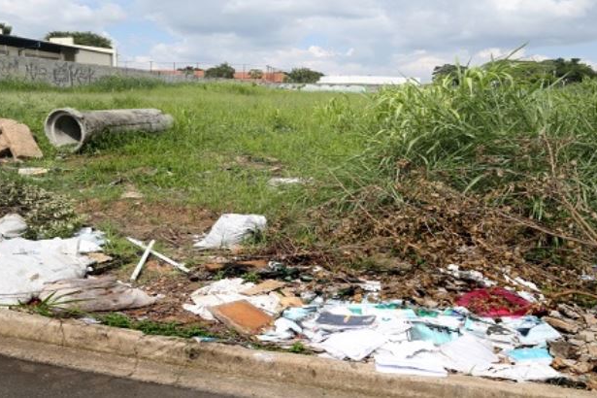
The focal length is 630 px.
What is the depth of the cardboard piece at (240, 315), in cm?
391.0
